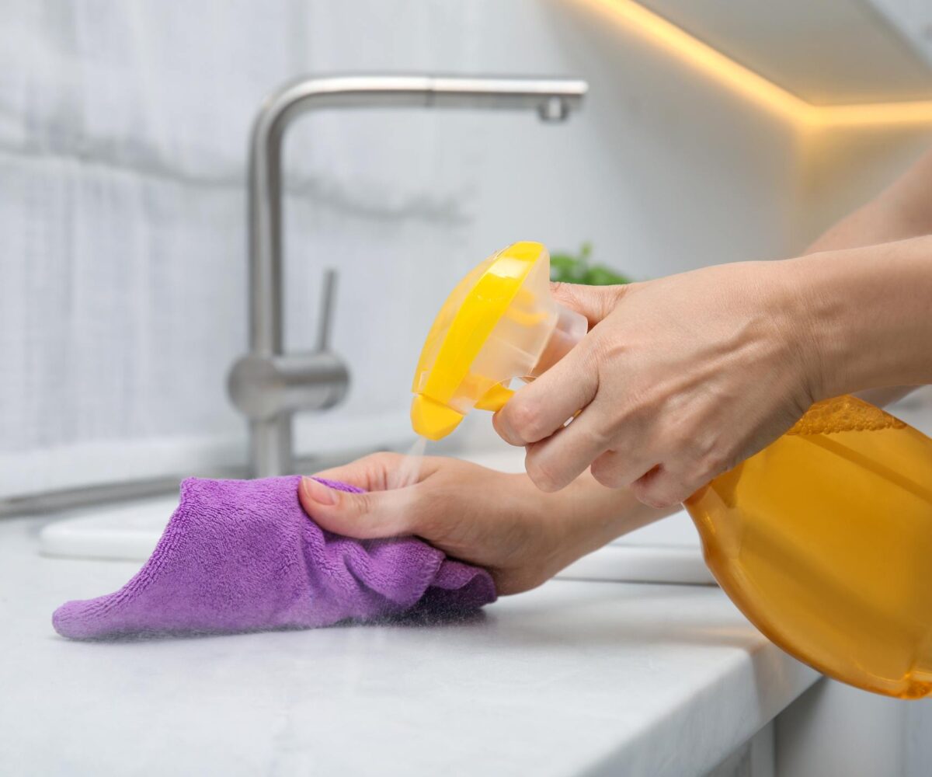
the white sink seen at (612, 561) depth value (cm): 86.3
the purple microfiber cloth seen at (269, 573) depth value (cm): 72.7
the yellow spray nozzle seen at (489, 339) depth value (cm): 66.6
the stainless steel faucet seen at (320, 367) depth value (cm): 115.3
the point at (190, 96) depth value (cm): 118.1
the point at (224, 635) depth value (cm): 72.9
